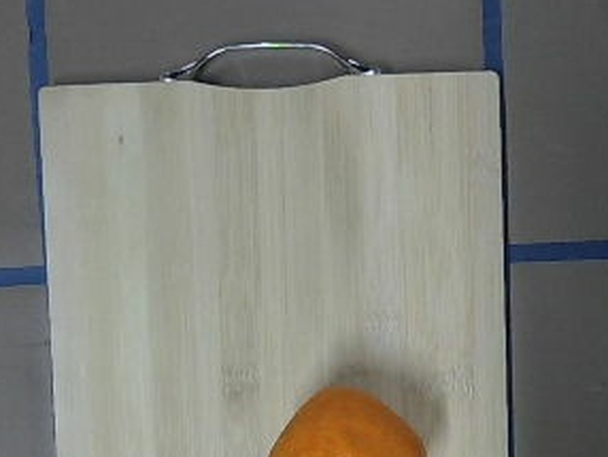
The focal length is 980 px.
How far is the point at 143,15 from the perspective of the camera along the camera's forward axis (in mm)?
539

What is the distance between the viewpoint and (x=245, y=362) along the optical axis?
52.9 cm

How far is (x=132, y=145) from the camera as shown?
0.536 m

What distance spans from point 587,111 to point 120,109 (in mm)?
246

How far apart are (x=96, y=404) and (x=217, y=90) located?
18.1 cm

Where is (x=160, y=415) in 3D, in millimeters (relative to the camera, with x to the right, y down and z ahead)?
(-77, 101, 535)

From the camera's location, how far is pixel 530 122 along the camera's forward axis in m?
0.511

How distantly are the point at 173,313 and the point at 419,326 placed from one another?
13.2cm

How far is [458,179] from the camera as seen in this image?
512 mm

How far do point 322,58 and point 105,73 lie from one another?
116 millimetres

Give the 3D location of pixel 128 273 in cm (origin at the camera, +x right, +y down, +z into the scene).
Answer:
(-9.3, 2.4, 53.7)

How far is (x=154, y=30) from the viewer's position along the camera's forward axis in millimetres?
539

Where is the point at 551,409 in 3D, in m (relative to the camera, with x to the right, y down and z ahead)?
(0.132, 0.097, 0.512)

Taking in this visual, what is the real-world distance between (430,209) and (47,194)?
0.668ft

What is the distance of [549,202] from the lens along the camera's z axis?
511 mm

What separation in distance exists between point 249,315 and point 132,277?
0.066m

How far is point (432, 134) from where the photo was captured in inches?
20.24

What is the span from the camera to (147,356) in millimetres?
536
